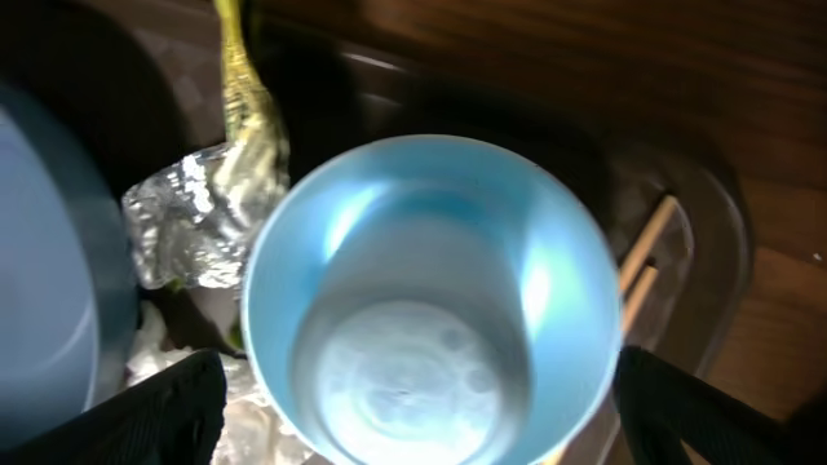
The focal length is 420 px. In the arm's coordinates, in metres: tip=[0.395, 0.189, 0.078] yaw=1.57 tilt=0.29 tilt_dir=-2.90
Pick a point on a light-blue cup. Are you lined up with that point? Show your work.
Light-blue cup: pixel (432, 310)
Going straight down, the gripper lands at: (408, 384)
Error right in the picture: about 0.005 m
Error up in the picture: about 0.017 m
Picture right, in the arm's axes = (cos(yaw), sin(yaw)) = (cos(1.57), sin(1.57)) = (0.001, 1.000)
Picture up, in the arm's axes = (-sin(yaw), cos(yaw)) = (-1.000, 0.001)
Move = error right * picture right + error up * picture up = 0.005 * (0.001, 1.000) + 0.017 * (-1.000, 0.001) = (-0.017, 0.005) m
New position = tip + move = (0.395, 0.189) + (-0.017, 0.005) = (0.378, 0.194) m
Length of the move = sqrt((-0.017)^2 + 0.005^2) = 0.018 m
Lined up (within 0.02 m)? 0.018 < 0.02, so yes
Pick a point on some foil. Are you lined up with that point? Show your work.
Foil: pixel (199, 207)
Going straight down, the gripper lands at: (408, 384)
Error right in the picture: about -0.095 m
Error up in the picture: about 0.031 m
Picture right, in the arm's axes = (cos(yaw), sin(yaw)) = (cos(1.57), sin(1.57)) = (0.001, 1.000)
Picture up, in the arm's axes = (-sin(yaw), cos(yaw)) = (-1.000, 0.001)
Move = error right * picture right + error up * picture up = -0.095 * (0.001, 1.000) + 0.031 * (-1.000, 0.001) = (-0.031, -0.095) m
New position = tip + move = (0.395, 0.189) + (-0.031, -0.095) = (0.364, 0.094) m
Length of the move = sqrt((-0.031)^2 + (-0.095)^2) = 0.100 m
Lined up (within 0.02 m)? 0.100 >= 0.02, so no
